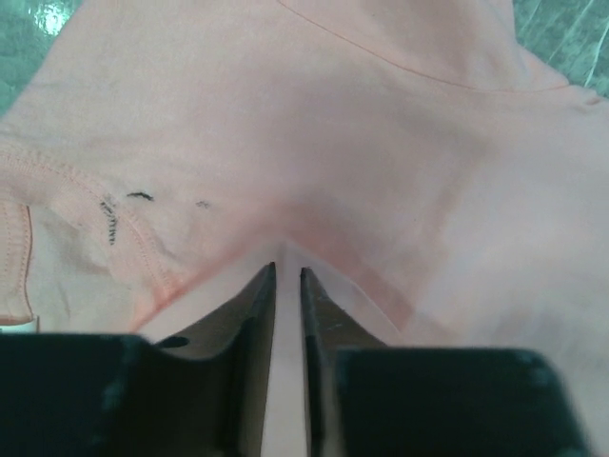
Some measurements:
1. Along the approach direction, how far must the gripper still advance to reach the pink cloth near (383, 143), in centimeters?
8.5
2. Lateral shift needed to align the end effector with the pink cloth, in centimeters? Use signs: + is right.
4.9
